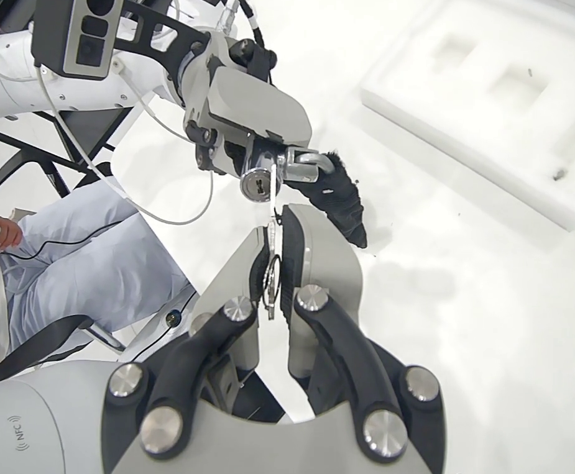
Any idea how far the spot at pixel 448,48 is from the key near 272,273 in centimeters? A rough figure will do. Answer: 43 cm.
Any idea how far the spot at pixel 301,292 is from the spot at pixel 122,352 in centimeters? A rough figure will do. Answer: 98 cm.
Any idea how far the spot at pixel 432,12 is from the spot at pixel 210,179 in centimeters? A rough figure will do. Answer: 42 cm.
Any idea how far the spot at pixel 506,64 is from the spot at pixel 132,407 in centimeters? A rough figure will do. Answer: 48 cm.
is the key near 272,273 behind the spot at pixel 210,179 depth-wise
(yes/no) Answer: No.
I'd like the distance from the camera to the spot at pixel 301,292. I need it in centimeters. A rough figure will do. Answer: 9 cm.
